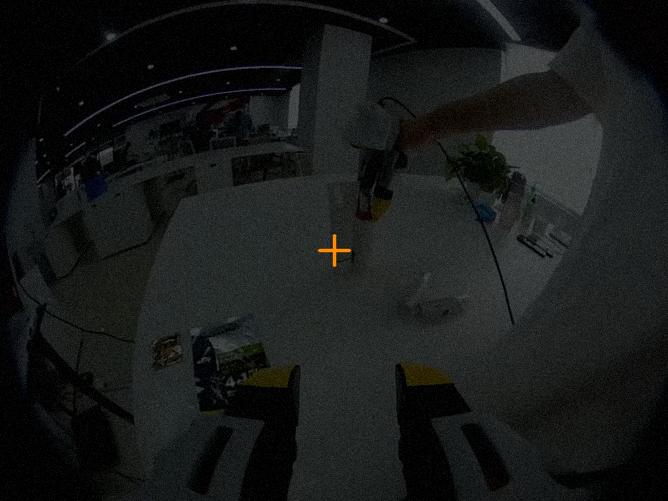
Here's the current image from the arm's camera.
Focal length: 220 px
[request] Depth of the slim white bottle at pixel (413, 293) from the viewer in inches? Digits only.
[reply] 15.4
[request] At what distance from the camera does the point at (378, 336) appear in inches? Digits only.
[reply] 13.0
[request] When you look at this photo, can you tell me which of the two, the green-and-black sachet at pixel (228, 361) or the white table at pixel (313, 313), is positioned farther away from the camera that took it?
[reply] white table
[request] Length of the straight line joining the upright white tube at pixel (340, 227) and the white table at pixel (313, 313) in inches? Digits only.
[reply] 6.3
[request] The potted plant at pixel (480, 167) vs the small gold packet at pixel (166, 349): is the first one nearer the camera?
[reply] No
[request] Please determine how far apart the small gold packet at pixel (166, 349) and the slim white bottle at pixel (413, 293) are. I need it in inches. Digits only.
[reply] 17.6
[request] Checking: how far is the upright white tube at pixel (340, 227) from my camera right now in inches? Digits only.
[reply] 15.5
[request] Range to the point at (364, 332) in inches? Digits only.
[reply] 13.3
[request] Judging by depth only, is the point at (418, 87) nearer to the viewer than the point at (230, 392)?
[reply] No
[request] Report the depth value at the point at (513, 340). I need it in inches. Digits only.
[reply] 12.6
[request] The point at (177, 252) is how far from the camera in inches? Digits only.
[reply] 18.3
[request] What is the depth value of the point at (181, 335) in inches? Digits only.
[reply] 11.0
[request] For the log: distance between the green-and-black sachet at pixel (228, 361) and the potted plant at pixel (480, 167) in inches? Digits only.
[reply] 45.3
